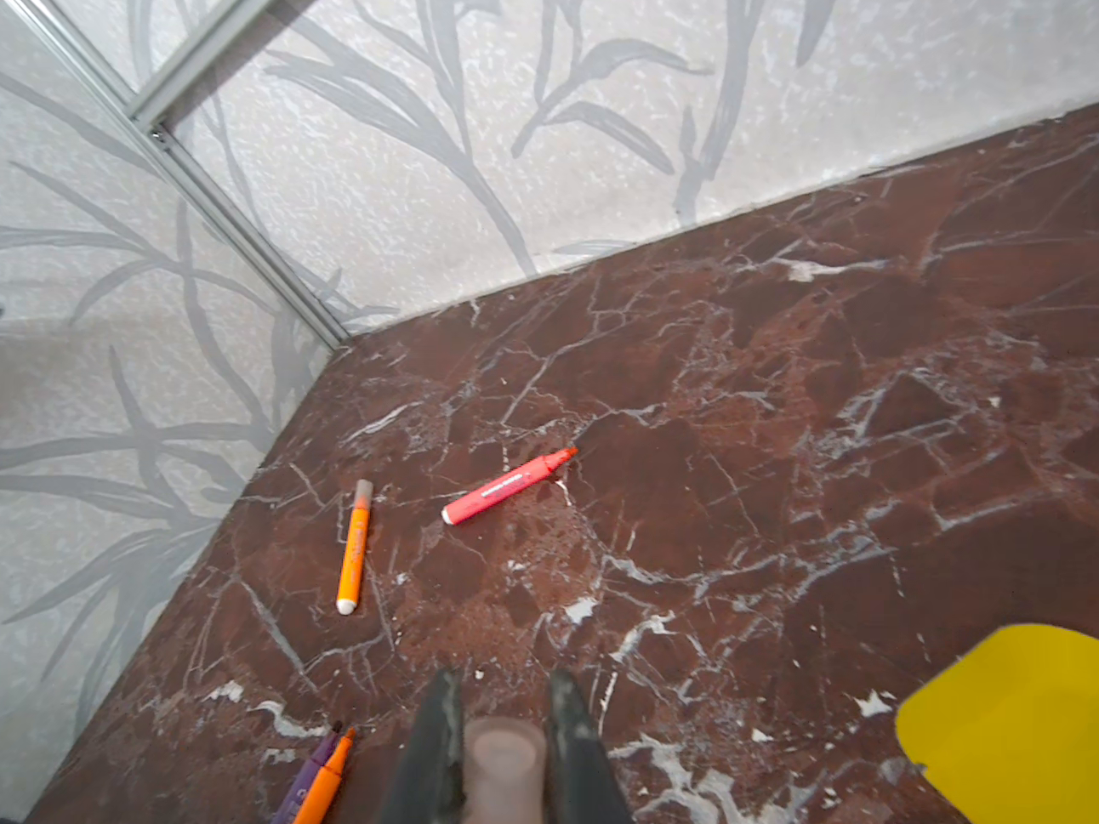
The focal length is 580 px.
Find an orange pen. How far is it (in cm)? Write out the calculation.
Location: (366, 487)
Endpoints: (345, 614), (366, 480)
Apparent span = √((366 - 345)² + (614 - 480)²) = 136 px
Physical span ≈ 12.9 cm
Depth = focal length × physical span / apparent span = 580 × 12.9 / 136 = 55.0 cm
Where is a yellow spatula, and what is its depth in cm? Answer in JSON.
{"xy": [1063, 735], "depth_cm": 20.7}
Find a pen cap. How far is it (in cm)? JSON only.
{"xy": [519, 747], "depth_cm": 8.2}
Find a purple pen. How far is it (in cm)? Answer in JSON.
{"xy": [304, 778], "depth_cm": 37.8}
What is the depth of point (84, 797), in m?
0.516
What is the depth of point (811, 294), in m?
0.424
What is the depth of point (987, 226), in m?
0.377
